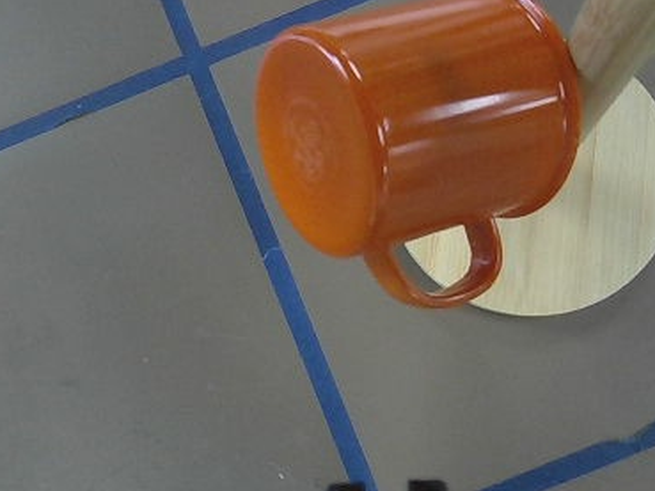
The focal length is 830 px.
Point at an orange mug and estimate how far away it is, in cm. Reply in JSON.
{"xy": [421, 117], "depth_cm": 21.2}
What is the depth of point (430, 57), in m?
0.218
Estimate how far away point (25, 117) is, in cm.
40.6
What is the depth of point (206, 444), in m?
0.370
